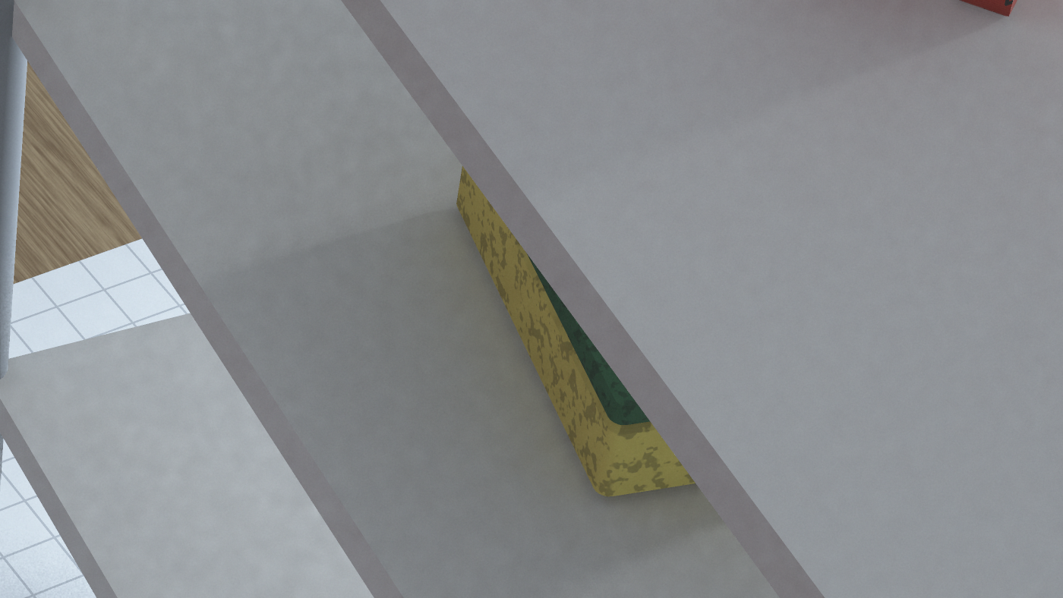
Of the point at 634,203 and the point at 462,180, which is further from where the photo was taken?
the point at 462,180

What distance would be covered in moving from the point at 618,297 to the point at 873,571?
8.1 centimetres

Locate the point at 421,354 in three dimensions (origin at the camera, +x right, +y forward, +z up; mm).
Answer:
(-26, 968, -13)

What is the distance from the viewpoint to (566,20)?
33.45 inches

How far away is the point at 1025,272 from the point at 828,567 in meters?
0.097

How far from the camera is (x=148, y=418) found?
3.720 ft

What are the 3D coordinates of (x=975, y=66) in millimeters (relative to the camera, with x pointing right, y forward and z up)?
(92, 856, 48)

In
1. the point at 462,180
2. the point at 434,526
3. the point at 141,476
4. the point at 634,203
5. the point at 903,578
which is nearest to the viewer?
the point at 903,578

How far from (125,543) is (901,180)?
1.115ft

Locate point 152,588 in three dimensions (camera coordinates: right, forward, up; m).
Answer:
(-0.100, 1.087, -0.077)

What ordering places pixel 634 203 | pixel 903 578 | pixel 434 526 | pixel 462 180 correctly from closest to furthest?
pixel 903 578
pixel 634 203
pixel 434 526
pixel 462 180

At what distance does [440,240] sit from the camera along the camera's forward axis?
999 millimetres

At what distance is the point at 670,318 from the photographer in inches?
30.92

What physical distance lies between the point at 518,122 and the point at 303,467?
0.493 ft

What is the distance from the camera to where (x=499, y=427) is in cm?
95.3

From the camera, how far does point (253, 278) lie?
0.980m

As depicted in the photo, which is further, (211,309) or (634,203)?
(211,309)

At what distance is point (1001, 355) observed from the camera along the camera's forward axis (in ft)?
2.592

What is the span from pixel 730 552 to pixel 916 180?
5.44 inches

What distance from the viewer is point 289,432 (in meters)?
0.946

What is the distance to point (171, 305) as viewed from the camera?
1586 millimetres
